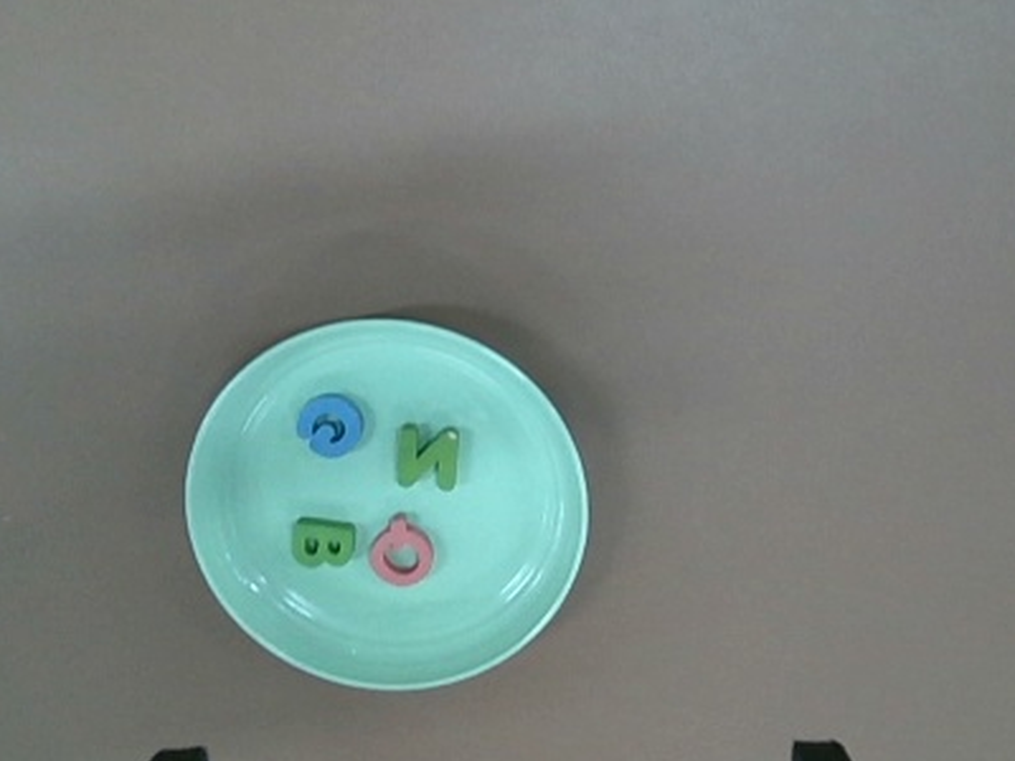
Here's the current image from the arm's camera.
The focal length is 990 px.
### width of the green plate seen at (389, 495) more than 20 inches? Write 1 for yes and 0 for no.
0

### In camera-relative terms, what left/right, up/down and forward/back movement carries the small green plastic letter seen at (440, 452) to the position of the green plate seen at (389, 495)? Report lengths in inches. A rough figure will do.
1 inch left / 1 inch down / 0 inches forward

